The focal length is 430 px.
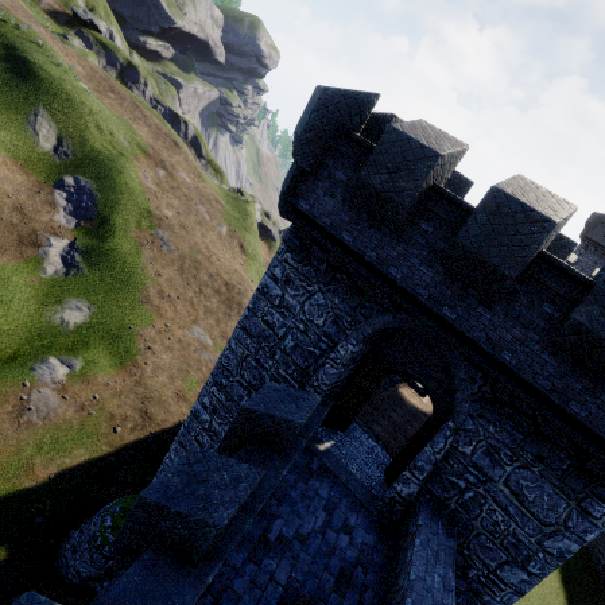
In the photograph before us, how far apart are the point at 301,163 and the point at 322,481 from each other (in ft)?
25.3

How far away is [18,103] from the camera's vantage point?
117ft

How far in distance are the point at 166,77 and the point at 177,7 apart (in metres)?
10.6

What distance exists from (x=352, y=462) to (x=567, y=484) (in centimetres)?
512

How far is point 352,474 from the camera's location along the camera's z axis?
36.0 feet

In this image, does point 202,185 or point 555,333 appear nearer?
point 555,333

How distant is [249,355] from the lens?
12.7m

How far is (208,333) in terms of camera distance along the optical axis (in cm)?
3177

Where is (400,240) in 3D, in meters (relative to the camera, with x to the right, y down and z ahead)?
(2.21, -1.36, 9.55)

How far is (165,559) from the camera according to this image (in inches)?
233

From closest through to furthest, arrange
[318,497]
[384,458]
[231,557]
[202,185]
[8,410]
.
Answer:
[231,557] → [318,497] → [384,458] → [8,410] → [202,185]

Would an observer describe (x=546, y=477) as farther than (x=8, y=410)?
No

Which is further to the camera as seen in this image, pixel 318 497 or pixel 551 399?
pixel 318 497

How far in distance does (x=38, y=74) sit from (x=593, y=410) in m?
45.1

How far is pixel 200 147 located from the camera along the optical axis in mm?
60901

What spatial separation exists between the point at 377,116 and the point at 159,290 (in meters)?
23.8

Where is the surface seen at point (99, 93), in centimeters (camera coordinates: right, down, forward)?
(-2071, -2130, 4606)

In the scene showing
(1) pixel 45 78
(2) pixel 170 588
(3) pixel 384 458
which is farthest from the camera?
(1) pixel 45 78

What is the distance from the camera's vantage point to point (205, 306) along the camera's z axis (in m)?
33.7

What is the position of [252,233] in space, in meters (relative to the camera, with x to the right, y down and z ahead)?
(-5.17, -7.21, 46.39)

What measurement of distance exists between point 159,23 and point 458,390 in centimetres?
8084

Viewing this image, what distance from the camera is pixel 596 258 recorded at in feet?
157

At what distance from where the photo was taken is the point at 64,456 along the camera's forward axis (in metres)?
19.1
